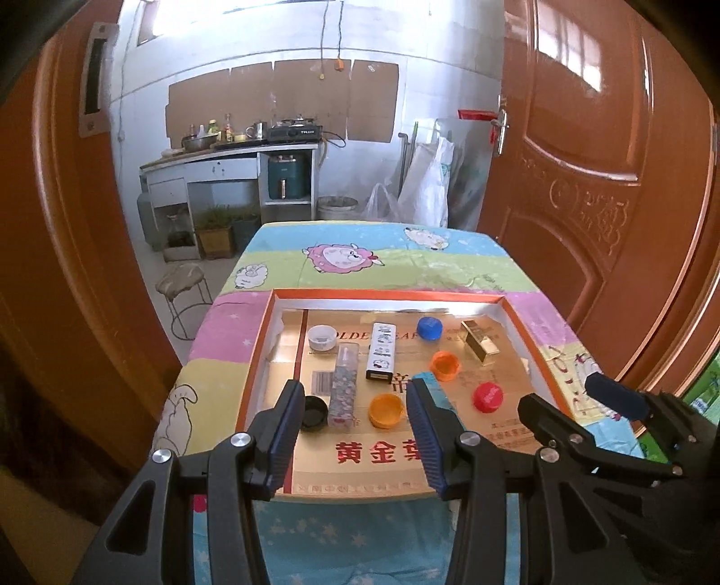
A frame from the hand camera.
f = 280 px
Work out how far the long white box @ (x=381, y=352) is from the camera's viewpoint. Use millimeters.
From the look of it, the long white box @ (x=381, y=352) is 265 mm from the camera.
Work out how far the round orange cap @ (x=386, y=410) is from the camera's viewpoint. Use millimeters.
From the look of it, the round orange cap @ (x=386, y=410) is 222 mm from the camera.
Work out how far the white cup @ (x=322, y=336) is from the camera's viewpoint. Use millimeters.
From the look of it, the white cup @ (x=322, y=336) is 282 mm from the camera.
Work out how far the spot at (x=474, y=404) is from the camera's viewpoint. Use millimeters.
From the look of it, the spot at (x=474, y=404) is 235 mm from the camera.
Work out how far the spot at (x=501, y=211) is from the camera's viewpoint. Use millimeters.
From the look of it, the spot at (x=501, y=211) is 868 mm from the camera.
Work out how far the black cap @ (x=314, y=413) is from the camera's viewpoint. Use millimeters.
From the look of it, the black cap @ (x=314, y=413) is 213 mm from the camera.
